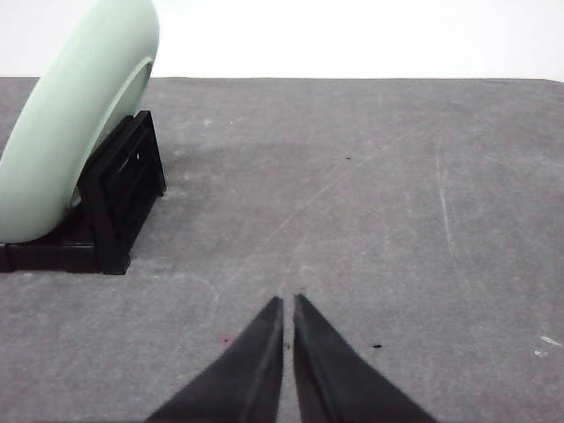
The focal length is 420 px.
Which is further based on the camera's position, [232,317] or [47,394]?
[232,317]

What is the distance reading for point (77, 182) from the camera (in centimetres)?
26.1

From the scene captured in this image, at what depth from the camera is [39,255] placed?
0.30m

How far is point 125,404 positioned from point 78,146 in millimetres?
139

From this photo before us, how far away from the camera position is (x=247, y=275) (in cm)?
29.8

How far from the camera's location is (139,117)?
0.33 m

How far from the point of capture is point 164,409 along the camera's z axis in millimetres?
71

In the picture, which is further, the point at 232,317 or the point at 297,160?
the point at 297,160

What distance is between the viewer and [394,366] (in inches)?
9.25

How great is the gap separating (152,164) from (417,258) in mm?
232

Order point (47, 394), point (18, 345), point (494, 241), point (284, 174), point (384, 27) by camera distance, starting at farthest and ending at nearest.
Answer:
1. point (384, 27)
2. point (284, 174)
3. point (494, 241)
4. point (18, 345)
5. point (47, 394)

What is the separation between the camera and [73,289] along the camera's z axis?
0.945 feet

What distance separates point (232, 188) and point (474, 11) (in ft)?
1.61

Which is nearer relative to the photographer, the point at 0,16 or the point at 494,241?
the point at 494,241

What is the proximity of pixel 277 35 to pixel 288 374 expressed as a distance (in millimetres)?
553

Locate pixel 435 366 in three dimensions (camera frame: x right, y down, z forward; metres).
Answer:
(0.086, 0.087, 0.235)

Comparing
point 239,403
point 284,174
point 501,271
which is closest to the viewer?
point 239,403

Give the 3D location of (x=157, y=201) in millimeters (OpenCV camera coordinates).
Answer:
(-112, -9, 379)

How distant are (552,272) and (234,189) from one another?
10.43 inches

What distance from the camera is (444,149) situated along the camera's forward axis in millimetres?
460

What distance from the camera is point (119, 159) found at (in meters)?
0.29

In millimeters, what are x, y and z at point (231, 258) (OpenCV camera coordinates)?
(-37, 35, 313)

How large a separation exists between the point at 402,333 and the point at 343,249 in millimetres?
85
